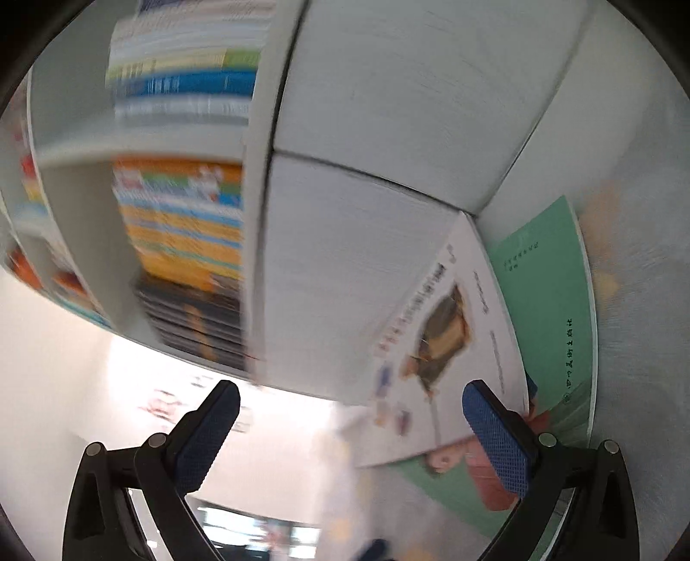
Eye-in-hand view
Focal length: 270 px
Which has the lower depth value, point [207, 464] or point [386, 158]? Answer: point [207, 464]
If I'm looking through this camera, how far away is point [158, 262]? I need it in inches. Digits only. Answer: 12.0
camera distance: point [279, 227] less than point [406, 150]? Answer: No.
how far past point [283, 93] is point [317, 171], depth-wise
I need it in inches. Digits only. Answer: 1.8
